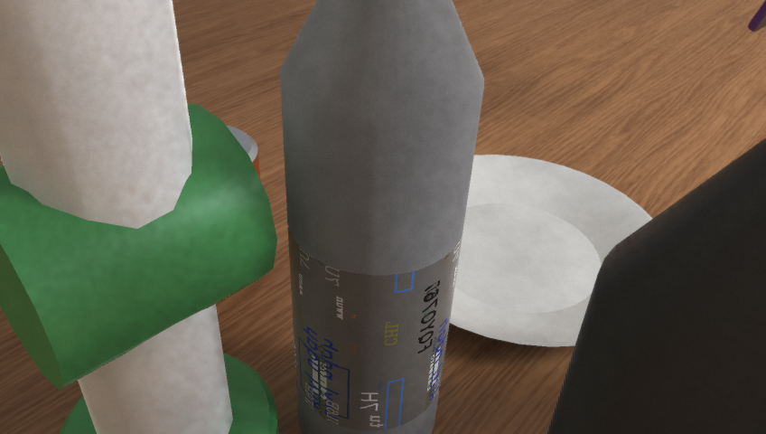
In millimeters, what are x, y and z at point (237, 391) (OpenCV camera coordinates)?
(-86, 102, 389)

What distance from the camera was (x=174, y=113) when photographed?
24.4 centimetres

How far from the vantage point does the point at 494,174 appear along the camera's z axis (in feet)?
2.054

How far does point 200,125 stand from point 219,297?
75mm

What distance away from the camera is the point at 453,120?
0.261 metres

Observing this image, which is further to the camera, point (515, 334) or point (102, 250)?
point (515, 334)

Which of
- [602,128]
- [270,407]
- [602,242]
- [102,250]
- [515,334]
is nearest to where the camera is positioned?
[102,250]

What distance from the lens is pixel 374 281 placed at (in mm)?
299

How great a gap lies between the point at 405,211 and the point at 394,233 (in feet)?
0.040

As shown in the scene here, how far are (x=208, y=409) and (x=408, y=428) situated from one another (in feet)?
0.372

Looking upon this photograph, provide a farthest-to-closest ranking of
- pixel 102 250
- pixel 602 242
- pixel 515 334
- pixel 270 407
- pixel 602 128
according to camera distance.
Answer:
pixel 602 128 > pixel 602 242 > pixel 515 334 > pixel 270 407 > pixel 102 250

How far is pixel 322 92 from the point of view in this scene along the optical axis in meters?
0.254

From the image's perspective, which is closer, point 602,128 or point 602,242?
point 602,242

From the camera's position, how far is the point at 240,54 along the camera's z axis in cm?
85.9

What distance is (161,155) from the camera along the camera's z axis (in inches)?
9.55

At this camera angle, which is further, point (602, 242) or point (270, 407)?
point (602, 242)

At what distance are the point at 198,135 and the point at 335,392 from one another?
0.515 feet

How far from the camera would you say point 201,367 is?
315mm

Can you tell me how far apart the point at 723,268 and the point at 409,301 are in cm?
17.9

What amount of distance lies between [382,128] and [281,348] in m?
0.255

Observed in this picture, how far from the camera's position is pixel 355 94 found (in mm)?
250

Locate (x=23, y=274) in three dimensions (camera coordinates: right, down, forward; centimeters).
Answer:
(-12.3, 2.0, 22.5)

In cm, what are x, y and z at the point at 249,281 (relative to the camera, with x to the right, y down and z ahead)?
(-6.1, 2.9, 30.1)
